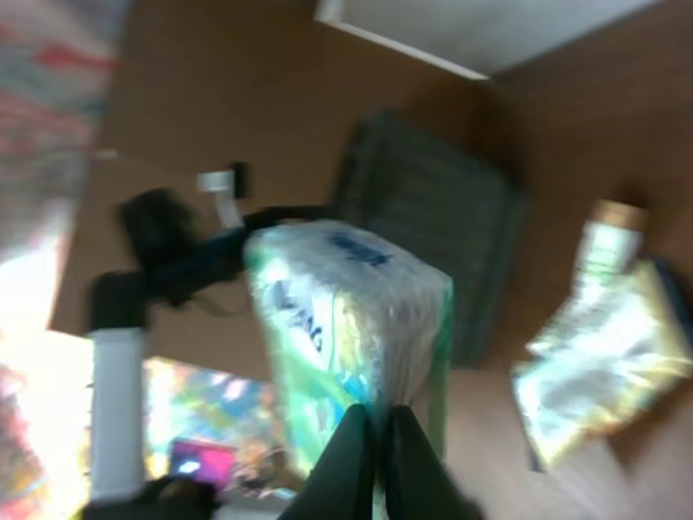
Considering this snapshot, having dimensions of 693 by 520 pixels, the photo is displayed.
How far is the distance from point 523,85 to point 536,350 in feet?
1.788

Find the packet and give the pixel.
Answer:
(352, 325)

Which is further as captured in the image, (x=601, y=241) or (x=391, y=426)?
(x=601, y=241)

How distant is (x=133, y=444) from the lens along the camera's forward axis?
20.51 inches

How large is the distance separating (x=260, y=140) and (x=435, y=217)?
47.8 centimetres

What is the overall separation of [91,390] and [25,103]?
2.258 m

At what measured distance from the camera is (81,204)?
0.971 metres

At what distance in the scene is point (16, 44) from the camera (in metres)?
2.185

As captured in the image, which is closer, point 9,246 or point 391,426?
point 391,426

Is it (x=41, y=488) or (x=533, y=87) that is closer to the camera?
(x=533, y=87)

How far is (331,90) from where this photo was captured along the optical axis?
1030 millimetres

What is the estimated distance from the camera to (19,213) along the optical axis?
227.6 centimetres

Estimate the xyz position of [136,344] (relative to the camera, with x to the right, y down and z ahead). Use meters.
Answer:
(-0.230, 0.093, 0.531)

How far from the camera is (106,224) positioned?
975 mm

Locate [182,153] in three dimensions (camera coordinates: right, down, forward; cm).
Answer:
(-33.8, -22.0, 99.2)

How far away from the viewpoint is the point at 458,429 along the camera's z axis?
76.4 cm

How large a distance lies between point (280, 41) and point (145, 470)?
2.807 feet

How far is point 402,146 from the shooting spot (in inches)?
26.75
